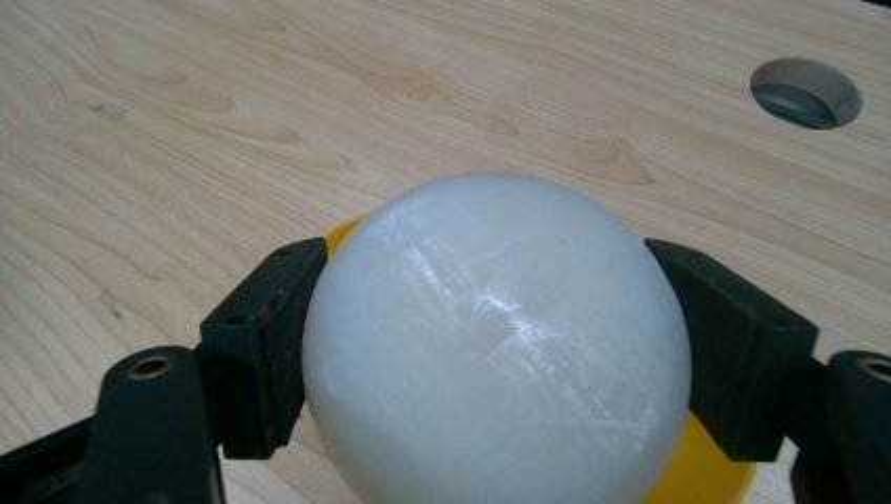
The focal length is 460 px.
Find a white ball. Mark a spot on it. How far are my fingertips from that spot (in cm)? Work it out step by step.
Where the fingertips would meet: at (480, 278), depth ≈ 11.2 cm
White ball: at (496, 349), depth ≈ 6.6 cm
Forward = object depth - fingertip depth = 6.6 - 11.2 = -4.6 cm
Right of the fingertips ≈ -0.1 cm
Down from the fingertips ≈ 0.8 cm
Straight-line distance = √(forward² + right² + down²) = √((-4.6)² + (-0.1)² + 0.8²) = 4.7 cm
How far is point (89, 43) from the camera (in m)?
0.288
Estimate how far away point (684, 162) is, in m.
0.213
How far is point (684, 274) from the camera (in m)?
0.084
